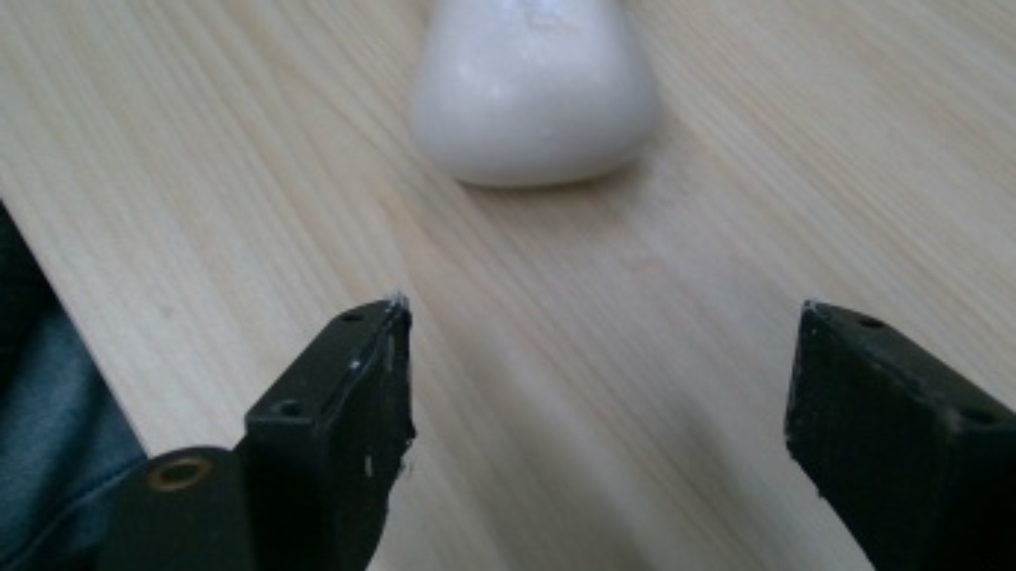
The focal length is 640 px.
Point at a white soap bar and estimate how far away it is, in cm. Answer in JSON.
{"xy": [537, 104], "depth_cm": 12.2}
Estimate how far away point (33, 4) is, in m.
0.163
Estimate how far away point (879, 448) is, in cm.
7.6
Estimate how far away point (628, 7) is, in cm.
16.4
